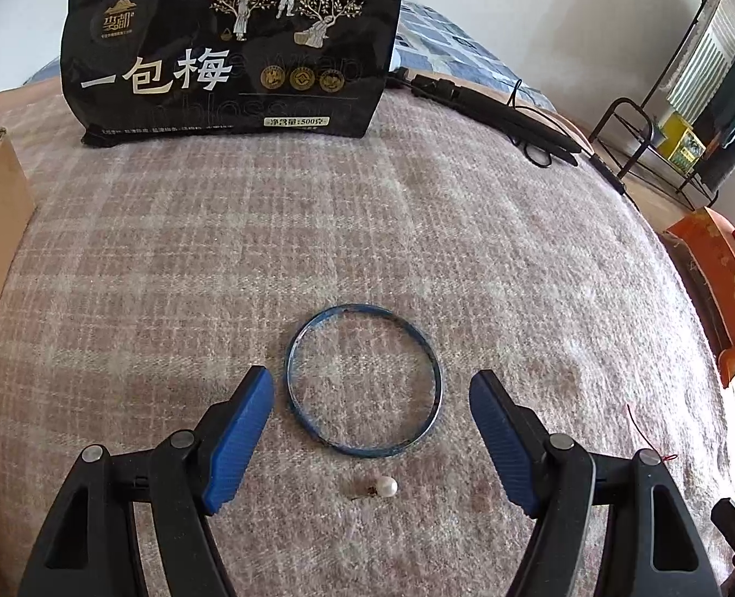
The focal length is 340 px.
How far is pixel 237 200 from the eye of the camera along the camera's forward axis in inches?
6.80

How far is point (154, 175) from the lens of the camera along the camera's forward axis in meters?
0.168

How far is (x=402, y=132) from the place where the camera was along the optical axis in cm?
25.4

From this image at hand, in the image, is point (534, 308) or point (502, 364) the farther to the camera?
point (534, 308)

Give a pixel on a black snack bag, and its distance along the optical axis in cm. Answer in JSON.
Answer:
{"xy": [236, 41], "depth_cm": 15.3}

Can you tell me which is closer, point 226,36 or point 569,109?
point 226,36

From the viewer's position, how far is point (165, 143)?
0.186 metres

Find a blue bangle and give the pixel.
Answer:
[365, 381]

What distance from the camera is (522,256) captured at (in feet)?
0.679

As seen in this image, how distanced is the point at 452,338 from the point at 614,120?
86.95 inches

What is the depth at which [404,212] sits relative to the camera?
0.199 meters

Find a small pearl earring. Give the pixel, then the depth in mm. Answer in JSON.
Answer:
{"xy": [379, 487], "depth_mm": 114}

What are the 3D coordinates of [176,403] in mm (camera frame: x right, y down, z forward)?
(-76, 42, 113)

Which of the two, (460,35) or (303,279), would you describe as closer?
(303,279)

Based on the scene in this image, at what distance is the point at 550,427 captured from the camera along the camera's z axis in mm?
145

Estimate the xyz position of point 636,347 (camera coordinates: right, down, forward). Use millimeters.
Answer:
(206, 40, 194)

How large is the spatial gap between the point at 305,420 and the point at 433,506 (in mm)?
63

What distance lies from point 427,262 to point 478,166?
13.3 centimetres

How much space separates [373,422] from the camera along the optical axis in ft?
0.429

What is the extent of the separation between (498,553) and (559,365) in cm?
10.9

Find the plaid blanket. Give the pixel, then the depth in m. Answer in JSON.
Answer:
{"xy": [312, 215], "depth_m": 0.180}
